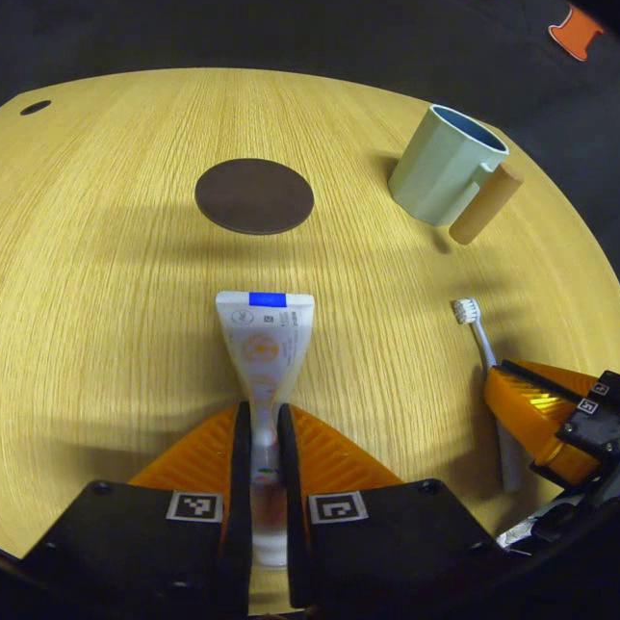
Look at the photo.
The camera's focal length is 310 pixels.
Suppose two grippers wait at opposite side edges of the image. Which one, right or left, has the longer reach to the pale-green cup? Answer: left
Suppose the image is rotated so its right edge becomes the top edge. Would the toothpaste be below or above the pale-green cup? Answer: below
